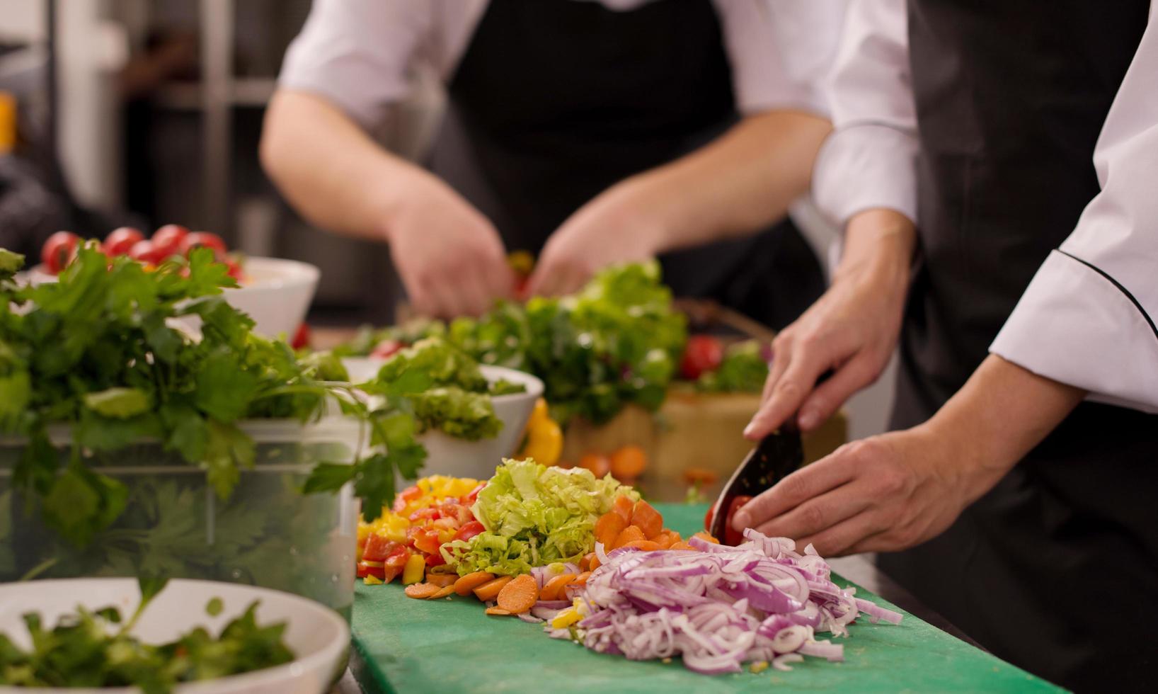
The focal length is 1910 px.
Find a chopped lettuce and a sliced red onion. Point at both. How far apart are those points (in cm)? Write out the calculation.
Chopped lettuce: pixel (536, 518), depth: about 118.8 cm
Sliced red onion: pixel (717, 606), depth: about 109.1 cm
Difference across the image: about 11.3 cm
Depth difference = 118.8 - 109.1 = 9.7 cm
Straight-line distance = sqrt(difference across the image^2 + depth difference^2) = sqrt(11.3^2 + 9.7^2) = 14.9 cm
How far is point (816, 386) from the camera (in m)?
1.461
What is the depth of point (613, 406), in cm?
167.5
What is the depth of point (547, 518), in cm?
119.4
